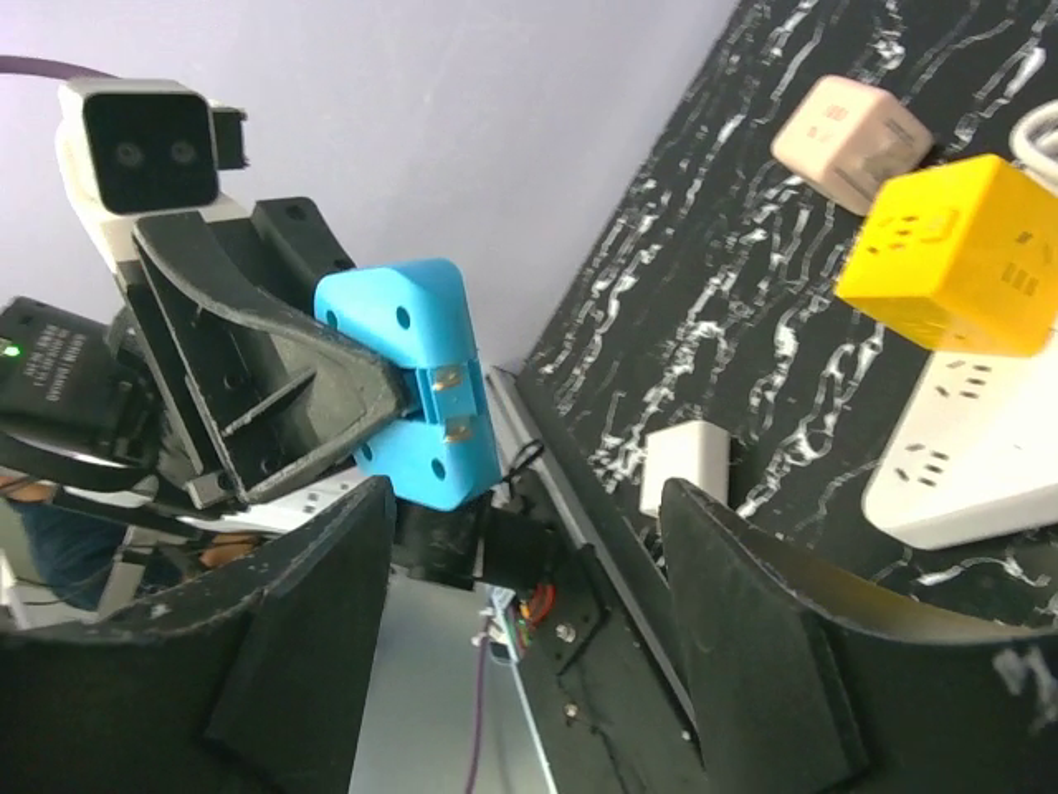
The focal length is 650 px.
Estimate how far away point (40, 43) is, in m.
0.541
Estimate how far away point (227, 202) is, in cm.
24.9
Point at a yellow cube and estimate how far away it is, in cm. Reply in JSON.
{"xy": [951, 248], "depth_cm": 24.1}
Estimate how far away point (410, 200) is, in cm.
69.0
